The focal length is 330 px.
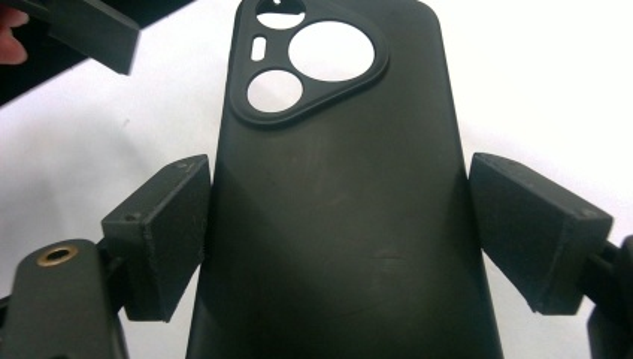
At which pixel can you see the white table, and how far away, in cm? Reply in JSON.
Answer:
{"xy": [536, 81], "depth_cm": 22.9}

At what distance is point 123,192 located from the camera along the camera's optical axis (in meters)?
0.241

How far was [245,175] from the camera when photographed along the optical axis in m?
0.089

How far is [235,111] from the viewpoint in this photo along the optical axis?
9.6 cm

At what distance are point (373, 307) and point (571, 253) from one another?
1.62 inches

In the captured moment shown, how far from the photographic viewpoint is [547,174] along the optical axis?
0.609 ft

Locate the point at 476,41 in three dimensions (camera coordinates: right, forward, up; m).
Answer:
(0.133, 0.267, 0.114)

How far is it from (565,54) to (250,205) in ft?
0.894

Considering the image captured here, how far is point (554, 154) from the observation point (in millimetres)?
192

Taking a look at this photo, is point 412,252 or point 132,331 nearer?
point 412,252

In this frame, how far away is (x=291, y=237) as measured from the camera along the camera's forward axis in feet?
0.268

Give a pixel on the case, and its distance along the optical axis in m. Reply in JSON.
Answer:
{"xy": [336, 225], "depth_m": 0.083}

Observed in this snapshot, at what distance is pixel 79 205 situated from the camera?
0.791ft

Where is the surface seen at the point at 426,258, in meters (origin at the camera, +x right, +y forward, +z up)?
(0.027, 0.079, -0.019)

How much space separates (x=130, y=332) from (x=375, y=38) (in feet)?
0.630

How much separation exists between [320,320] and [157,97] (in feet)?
0.968

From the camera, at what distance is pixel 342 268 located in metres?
0.078

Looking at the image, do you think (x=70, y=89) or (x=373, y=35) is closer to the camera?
(x=373, y=35)
